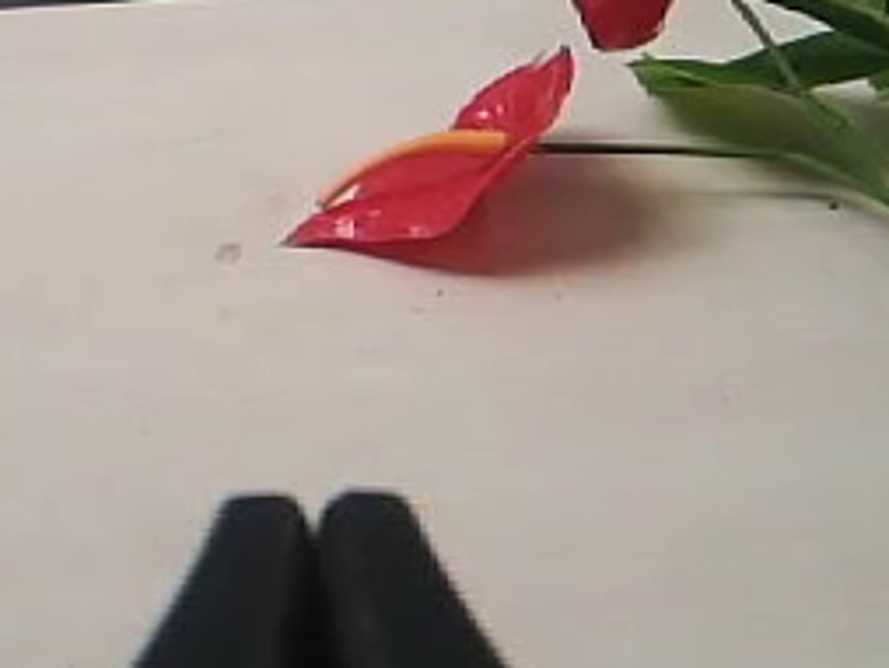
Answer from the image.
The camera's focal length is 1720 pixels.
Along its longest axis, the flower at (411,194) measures 9 centimeters.
